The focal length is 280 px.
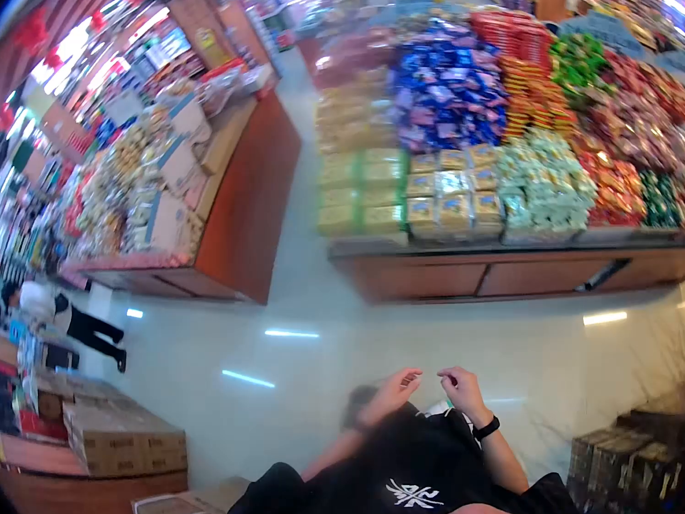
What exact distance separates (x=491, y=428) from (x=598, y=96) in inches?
45.48

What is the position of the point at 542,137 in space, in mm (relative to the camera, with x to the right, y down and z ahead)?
(593, -367, 634)

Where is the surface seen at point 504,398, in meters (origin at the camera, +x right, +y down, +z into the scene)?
(1.145, 1.025, 1.589)

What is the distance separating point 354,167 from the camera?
812 millimetres

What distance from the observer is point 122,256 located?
131.7cm

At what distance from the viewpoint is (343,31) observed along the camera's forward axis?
857 mm

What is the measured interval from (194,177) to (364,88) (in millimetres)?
951

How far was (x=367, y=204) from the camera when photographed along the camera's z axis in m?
0.80

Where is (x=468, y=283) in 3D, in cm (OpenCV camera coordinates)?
(56.9, 12.2, 118.8)

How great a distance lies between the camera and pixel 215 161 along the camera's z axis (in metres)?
1.41

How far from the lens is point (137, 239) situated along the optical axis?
1145mm

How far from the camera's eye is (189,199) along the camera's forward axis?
1243 millimetres

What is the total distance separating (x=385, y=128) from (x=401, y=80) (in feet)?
0.56

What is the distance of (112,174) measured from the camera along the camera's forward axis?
1092 millimetres

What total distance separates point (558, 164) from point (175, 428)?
287.5 cm

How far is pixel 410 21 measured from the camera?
2.547ft
